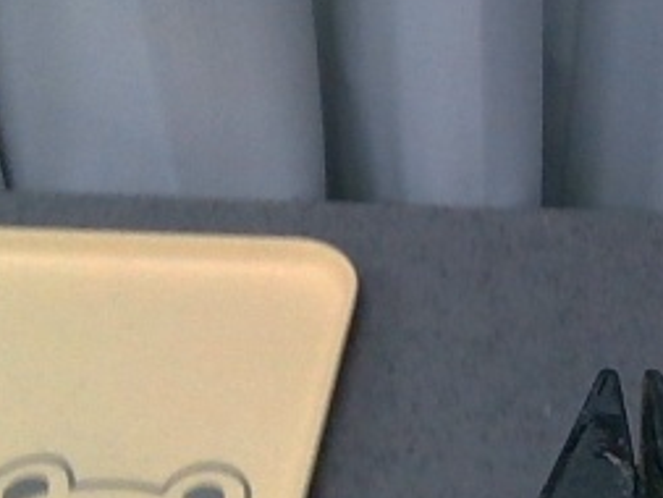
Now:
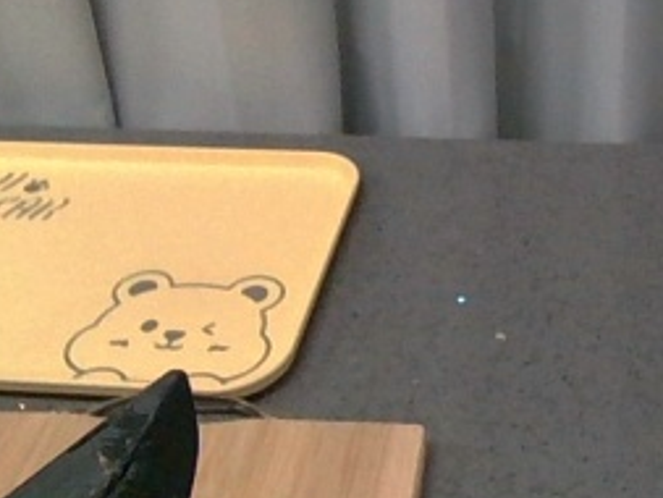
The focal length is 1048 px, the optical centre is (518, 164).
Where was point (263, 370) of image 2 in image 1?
out of view
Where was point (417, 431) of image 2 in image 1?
out of view
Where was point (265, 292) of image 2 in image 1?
[221, 497]
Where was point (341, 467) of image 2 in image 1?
out of view
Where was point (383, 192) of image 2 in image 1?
[393, 302]
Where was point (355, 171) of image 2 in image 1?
[350, 271]
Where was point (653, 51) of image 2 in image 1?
out of view
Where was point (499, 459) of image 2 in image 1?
out of view
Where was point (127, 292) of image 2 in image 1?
out of view
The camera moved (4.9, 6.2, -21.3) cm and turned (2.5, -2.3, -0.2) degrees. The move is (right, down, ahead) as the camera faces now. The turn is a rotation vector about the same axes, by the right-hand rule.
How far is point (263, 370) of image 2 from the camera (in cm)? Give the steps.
Same point in image 1: out of view, so can't triangulate
Depth ≈ 51.2 cm
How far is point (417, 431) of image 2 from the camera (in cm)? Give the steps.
Same point in image 1: out of view, so can't triangulate
Depth ≈ 46.7 cm
